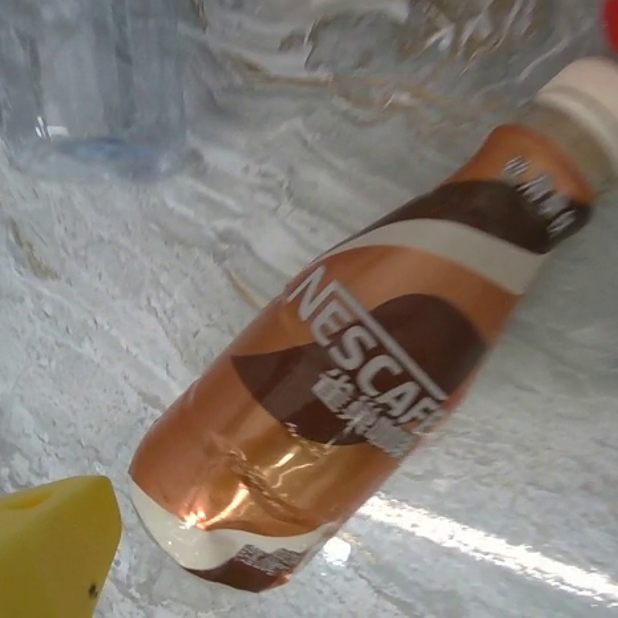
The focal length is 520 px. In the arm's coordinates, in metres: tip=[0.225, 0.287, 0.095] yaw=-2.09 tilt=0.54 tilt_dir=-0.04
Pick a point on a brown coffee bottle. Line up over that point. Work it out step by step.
Brown coffee bottle: pixel (339, 392)
Spot straight below the gripper: (408, 450)
Offset right in the picture ≈ -0.013 m
Offset up in the picture ≈ 0.016 m
Picture right, in the arm's axes = (cos(yaw), sin(yaw)) = (cos(-2.09), sin(-2.09)) = (-0.496, -0.868)
Picture up, in the arm's axes = (-sin(yaw), cos(yaw)) = (0.868, -0.496)
Move = offset right × picture right + offset up × picture up = -0.013 × (-0.496, -0.868) + 0.016 × (0.868, -0.496) = (0.020, 0.003) m
Target = tip + move = (0.225, 0.287) + (0.020, 0.003) = (0.245, 0.290) m
Distance to move = √(0.020² + 0.003²) = 0.02022 m
Lined up to begin with (within 0.02 m)? 0.02022 ≥ 0.02, so no
